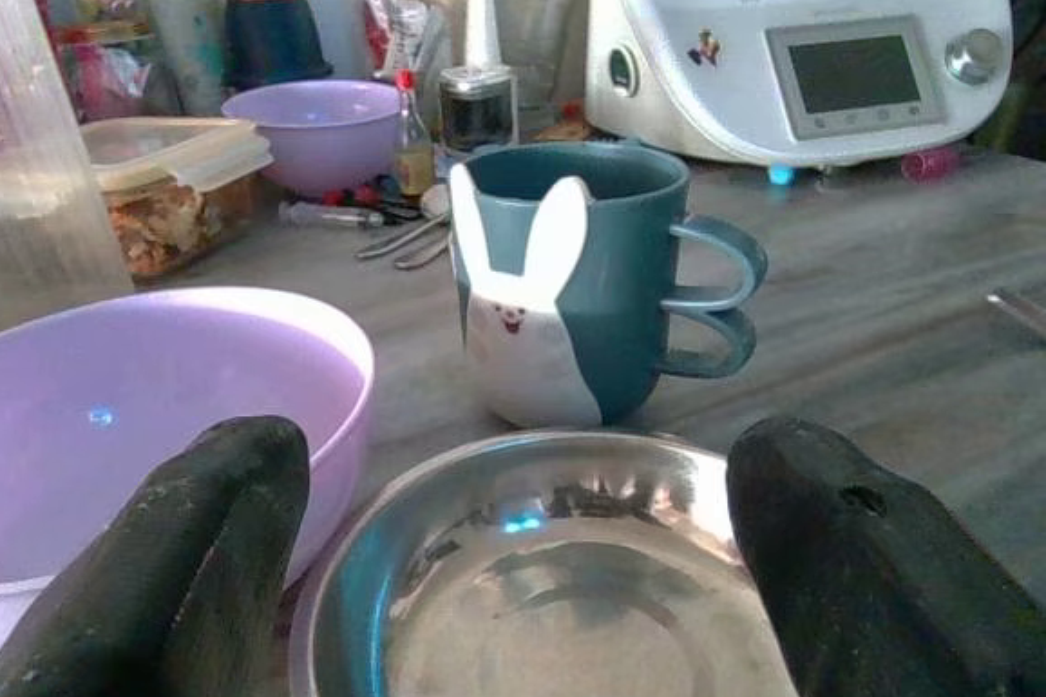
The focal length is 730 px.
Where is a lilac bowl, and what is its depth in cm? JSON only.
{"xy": [22, 439], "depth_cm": 22.4}
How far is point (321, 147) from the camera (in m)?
0.503
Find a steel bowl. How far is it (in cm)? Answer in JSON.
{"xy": [536, 656], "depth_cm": 19.0}
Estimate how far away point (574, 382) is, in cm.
24.6
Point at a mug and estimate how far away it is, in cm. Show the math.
Position in the image: (569, 230)
Edge pixels: (460, 295), (766, 264)
Apparent size = √((766 − 460)² + (295 − 264)²) = 308 px
True size ≈ 9.9 cm
Distance = focal length × true size / apparent size = 730 × 9.9 / 308 = 23.5 cm
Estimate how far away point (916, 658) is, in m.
0.062
